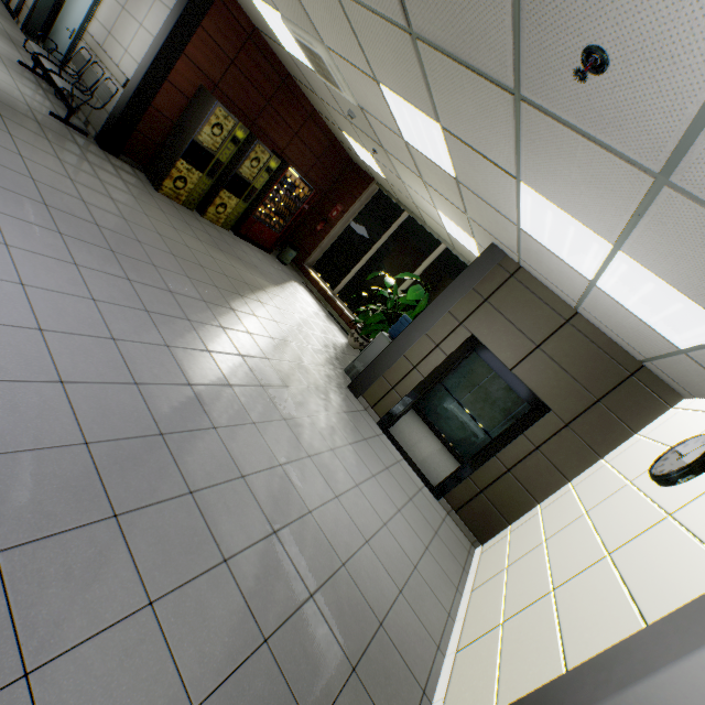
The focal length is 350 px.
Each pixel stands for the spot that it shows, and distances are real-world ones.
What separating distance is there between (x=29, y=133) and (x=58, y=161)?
497 mm

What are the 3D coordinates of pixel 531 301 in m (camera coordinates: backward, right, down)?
(-5.08, 2.58, -0.74)

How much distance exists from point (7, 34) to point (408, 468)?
1135 cm

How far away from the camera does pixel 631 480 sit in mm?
3371

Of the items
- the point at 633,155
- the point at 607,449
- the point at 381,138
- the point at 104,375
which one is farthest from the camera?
the point at 381,138

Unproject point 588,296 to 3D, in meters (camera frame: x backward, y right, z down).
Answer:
(-4.05, 2.72, -0.64)

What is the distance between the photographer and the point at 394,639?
2.75m

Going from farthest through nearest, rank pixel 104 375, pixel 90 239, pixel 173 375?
pixel 90 239
pixel 173 375
pixel 104 375

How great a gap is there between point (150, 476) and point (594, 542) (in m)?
3.43

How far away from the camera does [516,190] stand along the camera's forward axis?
3.33m

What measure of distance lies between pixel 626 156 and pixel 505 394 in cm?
607

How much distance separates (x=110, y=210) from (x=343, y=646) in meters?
5.44

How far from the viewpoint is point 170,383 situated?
3047 mm

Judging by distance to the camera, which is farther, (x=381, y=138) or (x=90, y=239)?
(x=381, y=138)

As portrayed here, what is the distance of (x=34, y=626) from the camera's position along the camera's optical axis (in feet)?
4.72

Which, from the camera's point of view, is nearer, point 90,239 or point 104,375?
point 104,375

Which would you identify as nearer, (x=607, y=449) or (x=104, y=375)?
(x=104, y=375)

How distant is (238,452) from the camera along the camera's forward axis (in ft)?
9.95

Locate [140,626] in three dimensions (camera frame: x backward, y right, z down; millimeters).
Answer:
(-1684, -1013, 1307)

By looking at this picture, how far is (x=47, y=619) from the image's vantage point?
1.48 metres

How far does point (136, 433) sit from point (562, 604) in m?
3.22

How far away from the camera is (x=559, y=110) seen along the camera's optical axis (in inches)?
80.8

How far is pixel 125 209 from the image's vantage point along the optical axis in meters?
4.98
